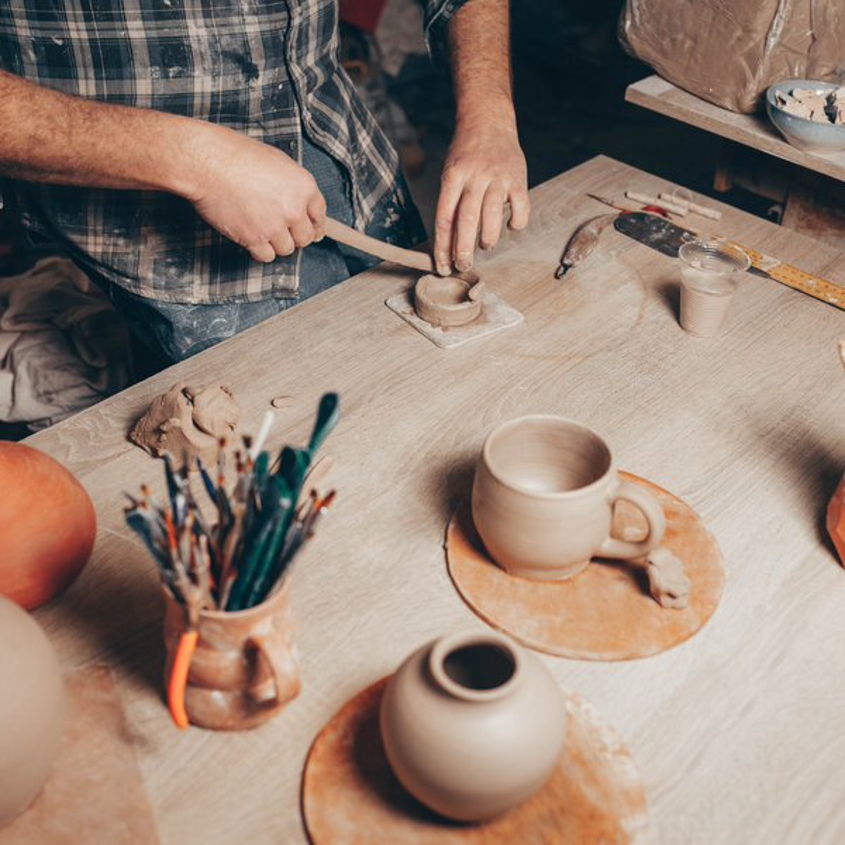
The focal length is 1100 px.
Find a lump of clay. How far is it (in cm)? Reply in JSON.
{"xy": [189, 424], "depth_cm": 92.2}
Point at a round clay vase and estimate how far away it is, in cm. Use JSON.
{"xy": [472, 725], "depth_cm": 64.2}
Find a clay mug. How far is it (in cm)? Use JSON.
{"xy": [554, 499], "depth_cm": 74.3}
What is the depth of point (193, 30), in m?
1.159
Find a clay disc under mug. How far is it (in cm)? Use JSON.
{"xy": [596, 590], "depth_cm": 82.4}
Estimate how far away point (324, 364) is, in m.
1.058
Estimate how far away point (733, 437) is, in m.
0.963
